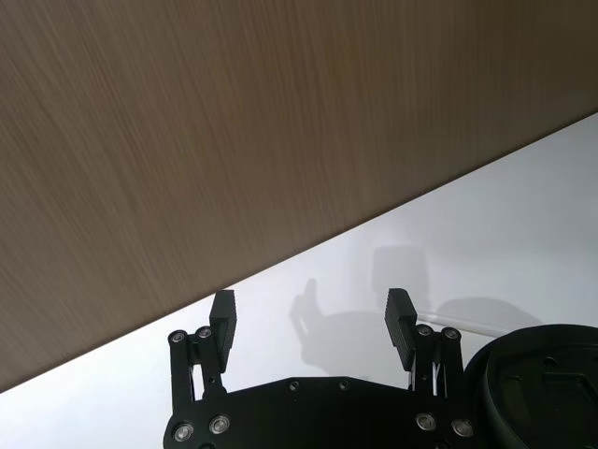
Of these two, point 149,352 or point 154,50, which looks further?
point 149,352

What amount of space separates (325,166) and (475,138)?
23.4 cm

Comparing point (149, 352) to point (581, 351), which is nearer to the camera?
point (581, 351)

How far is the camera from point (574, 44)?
509mm

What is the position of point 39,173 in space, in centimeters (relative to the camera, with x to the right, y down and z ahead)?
(-21.0, -4.3, 29.6)

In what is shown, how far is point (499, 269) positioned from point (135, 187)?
1.126ft

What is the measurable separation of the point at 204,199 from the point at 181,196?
22 millimetres

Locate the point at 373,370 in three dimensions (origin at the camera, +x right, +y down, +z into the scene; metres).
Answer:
(0.057, 0.109, 0.277)

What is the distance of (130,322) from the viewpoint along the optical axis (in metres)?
0.380

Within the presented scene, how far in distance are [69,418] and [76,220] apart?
0.167 meters

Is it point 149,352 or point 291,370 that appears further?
point 149,352

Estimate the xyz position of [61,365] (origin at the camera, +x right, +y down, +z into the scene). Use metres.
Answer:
(-0.237, 0.139, 0.364)

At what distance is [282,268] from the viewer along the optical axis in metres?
0.418

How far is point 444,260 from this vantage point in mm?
368

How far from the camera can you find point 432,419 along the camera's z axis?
0.365 ft

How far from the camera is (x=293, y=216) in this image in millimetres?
421

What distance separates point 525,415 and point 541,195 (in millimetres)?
385

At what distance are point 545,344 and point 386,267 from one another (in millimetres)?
236

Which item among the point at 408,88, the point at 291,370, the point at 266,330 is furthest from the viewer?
the point at 408,88

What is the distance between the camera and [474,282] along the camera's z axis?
0.333 metres

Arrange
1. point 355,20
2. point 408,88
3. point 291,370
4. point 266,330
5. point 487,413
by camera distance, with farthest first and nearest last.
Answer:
point 408,88
point 355,20
point 266,330
point 291,370
point 487,413

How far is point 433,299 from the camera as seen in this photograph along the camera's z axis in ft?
1.067

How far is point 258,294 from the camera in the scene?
0.389m
